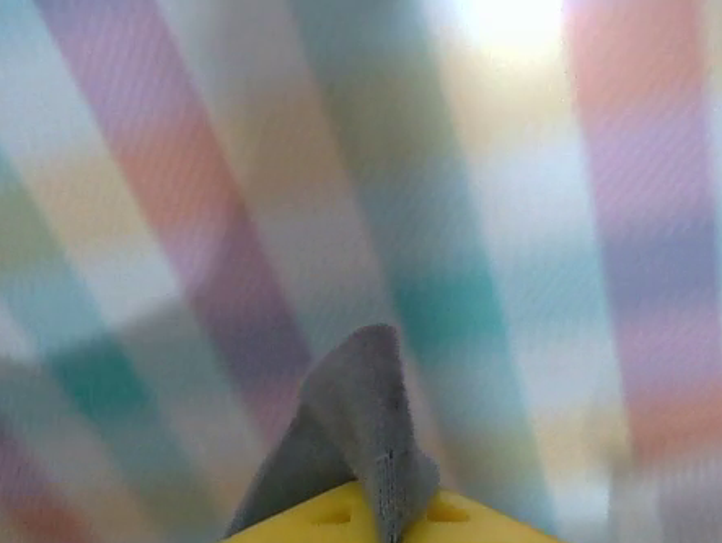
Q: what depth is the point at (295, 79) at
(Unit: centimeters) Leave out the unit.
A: 46.4
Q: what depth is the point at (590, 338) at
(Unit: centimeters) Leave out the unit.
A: 54.2
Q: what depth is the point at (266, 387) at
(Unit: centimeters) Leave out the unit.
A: 60.9
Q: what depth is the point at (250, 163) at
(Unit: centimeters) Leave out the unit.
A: 50.1
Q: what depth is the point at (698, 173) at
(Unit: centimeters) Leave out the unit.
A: 46.4
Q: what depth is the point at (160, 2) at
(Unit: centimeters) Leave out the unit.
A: 44.9
